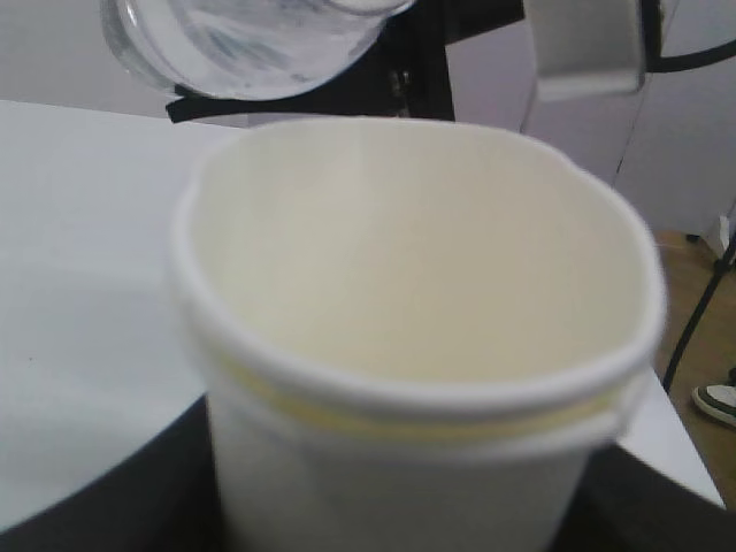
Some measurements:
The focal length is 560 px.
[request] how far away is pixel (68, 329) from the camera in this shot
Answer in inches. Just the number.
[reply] 10.3
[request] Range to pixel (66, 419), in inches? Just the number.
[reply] 8.5
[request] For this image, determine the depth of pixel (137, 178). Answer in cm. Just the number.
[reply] 41.0
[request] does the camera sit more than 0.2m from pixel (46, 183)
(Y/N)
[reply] Y
